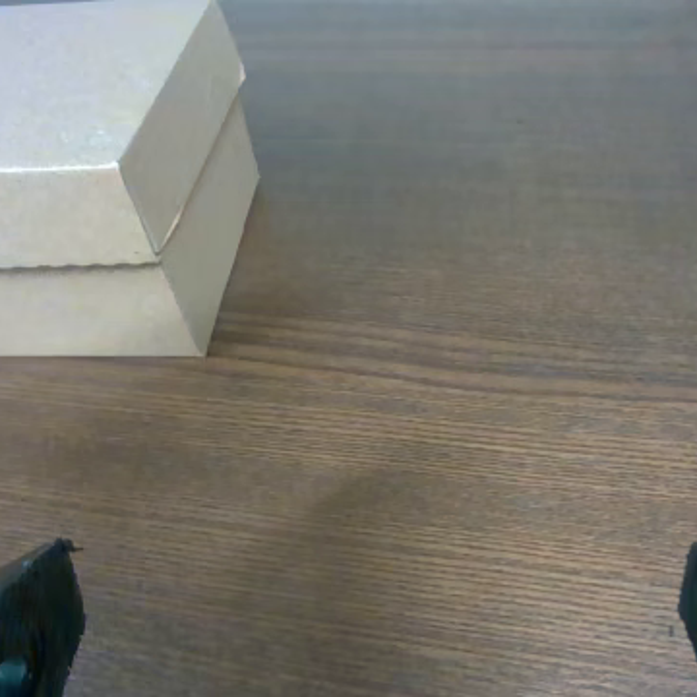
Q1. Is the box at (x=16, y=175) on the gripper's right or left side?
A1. Left

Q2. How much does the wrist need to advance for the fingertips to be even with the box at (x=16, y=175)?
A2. 138 mm

